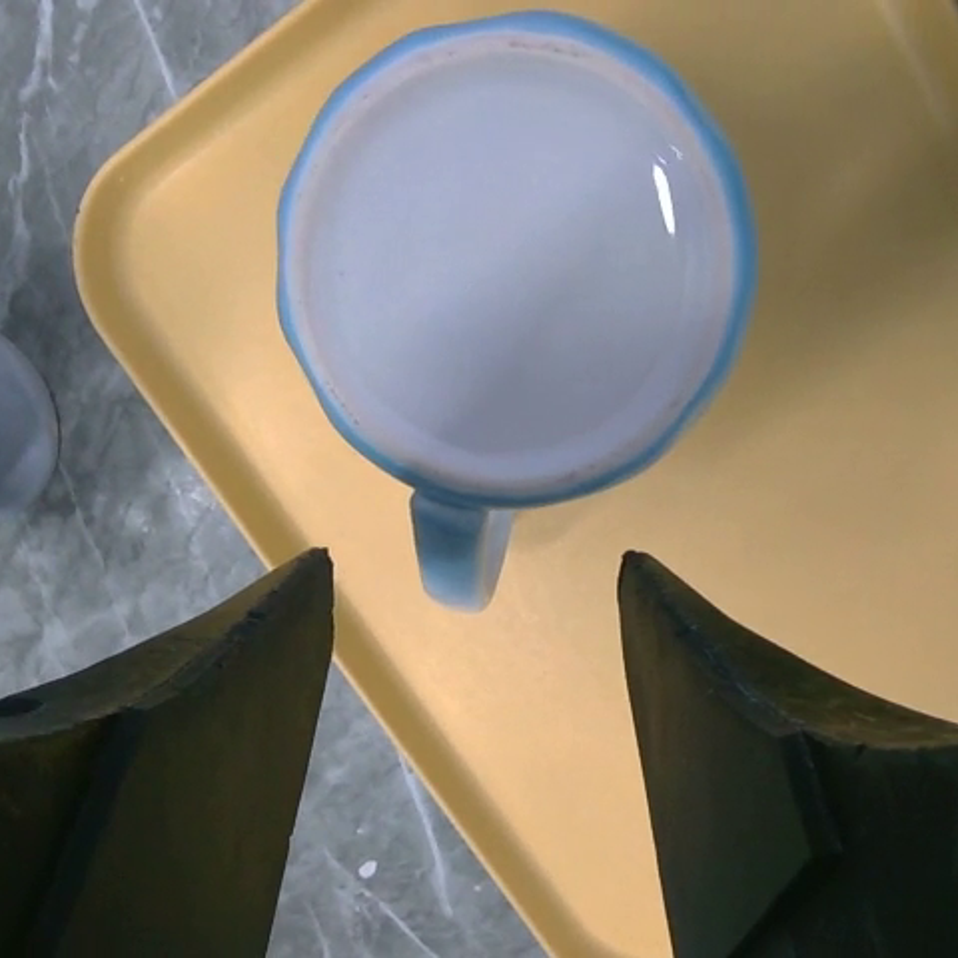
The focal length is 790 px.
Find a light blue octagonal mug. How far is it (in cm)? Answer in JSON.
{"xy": [515, 220], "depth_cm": 11.7}
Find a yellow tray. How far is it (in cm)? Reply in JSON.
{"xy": [897, 493], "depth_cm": 21.4}
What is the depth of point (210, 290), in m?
0.219
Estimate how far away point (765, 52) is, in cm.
19.0
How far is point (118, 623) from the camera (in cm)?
25.3
